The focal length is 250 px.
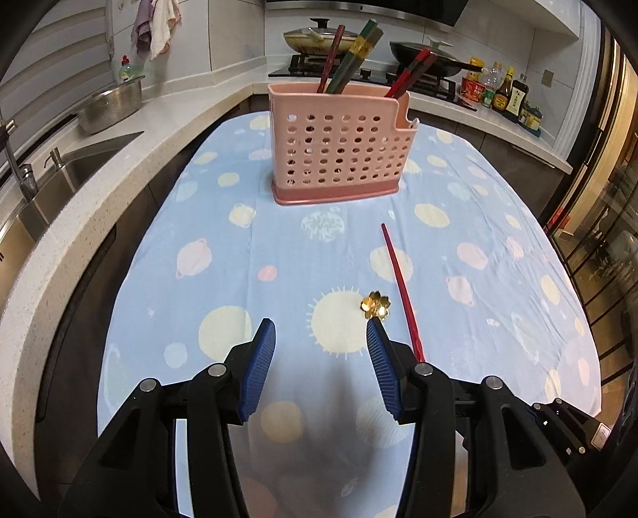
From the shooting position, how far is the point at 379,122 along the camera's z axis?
24.1cm

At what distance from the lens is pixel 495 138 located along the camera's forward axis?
0.621 metres

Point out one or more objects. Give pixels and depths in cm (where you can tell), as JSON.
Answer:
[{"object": "steel colander", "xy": [110, 106]}, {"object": "sink", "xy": [68, 175]}, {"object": "flower-shaped bowl", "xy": [376, 305], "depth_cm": 21.6}, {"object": "single red chopstick", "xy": [401, 289], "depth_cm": 23.7}, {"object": "pink perforated utensil holder", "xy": [339, 152], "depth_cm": 26.5}]

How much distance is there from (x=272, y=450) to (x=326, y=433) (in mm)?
44

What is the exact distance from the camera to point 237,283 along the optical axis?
0.230 metres

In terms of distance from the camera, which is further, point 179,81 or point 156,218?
point 179,81

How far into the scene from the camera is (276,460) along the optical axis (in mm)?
135

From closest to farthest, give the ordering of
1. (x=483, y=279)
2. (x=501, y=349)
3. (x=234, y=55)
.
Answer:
(x=501, y=349)
(x=483, y=279)
(x=234, y=55)

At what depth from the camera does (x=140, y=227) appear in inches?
12.21

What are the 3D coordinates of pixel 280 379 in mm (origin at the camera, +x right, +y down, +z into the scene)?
(-32, 97, 178)

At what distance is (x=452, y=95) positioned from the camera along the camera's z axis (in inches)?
27.57

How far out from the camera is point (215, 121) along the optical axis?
0.466 meters

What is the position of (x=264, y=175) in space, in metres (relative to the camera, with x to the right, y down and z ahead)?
(-0.081, -0.124, 0.343)

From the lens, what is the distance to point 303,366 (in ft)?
0.609

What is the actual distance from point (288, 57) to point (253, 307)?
1.297 m

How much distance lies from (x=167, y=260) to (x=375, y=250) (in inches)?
9.27

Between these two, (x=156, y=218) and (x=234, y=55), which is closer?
(x=156, y=218)

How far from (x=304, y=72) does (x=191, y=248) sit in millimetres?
795
